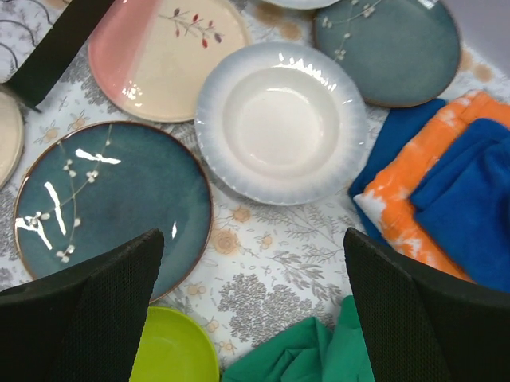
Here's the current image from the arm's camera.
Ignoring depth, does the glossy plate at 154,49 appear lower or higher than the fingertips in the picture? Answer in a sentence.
The glossy plate at 154,49 is higher in the picture.
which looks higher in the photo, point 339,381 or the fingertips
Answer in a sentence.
In the photo, the fingertips appear higher than point 339,381.
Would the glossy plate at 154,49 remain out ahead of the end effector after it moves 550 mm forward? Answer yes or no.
no
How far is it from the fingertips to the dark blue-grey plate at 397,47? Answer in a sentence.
The straight-line distance between the gripper tips and the dark blue-grey plate at 397,47 is 423 mm.
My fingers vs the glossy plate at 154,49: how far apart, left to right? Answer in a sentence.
Centering the tool tip on the glossy plate at 154,49 calls for a sideways translation of 133 mm left.
